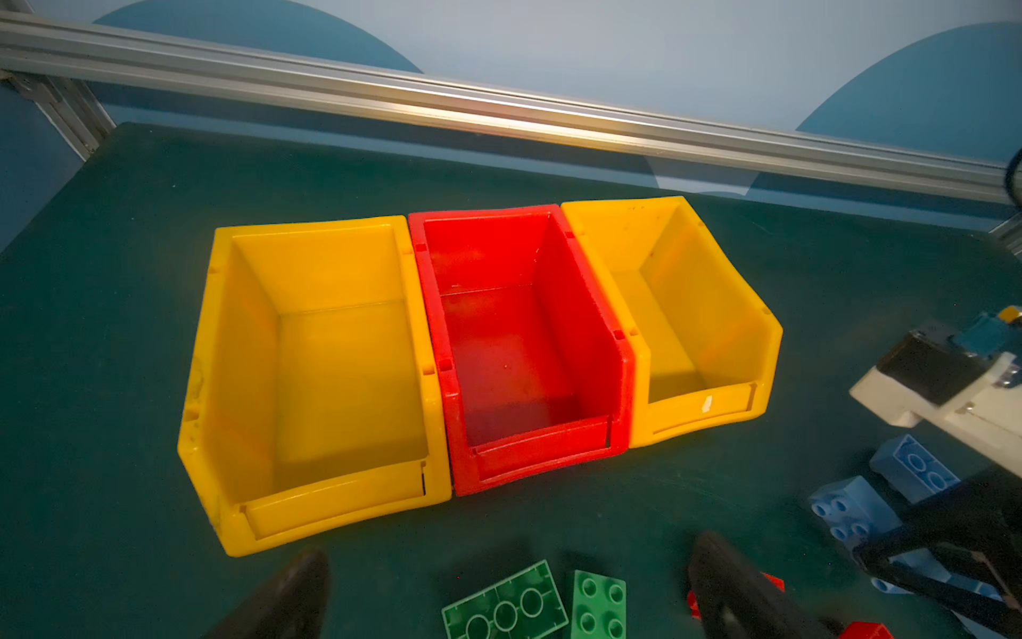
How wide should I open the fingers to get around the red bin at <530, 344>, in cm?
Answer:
I'd say 11.5 cm.
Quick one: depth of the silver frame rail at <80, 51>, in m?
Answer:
Roughly 0.301 m.
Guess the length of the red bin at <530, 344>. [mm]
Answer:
176 mm, roughly.
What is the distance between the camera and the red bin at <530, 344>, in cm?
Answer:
About 29.9 cm.
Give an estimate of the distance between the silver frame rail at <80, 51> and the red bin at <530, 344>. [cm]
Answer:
approx 44.4 cm
